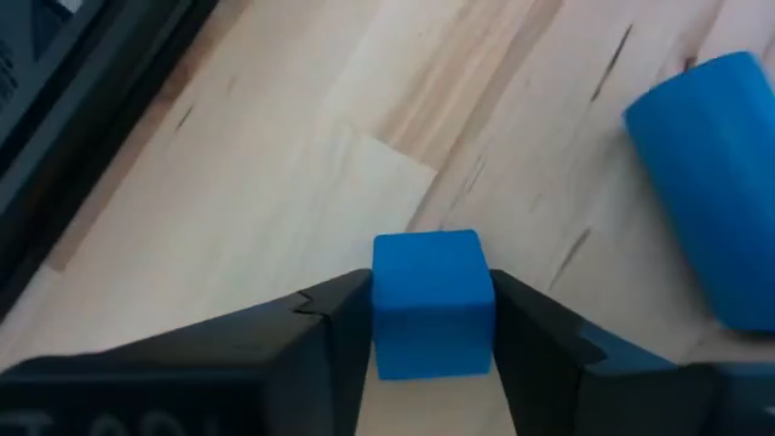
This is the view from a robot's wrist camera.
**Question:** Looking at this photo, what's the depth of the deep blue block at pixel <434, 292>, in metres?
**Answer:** Roughly 0.090 metres.

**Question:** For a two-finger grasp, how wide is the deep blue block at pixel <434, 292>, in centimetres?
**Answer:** About 2.7 centimetres.

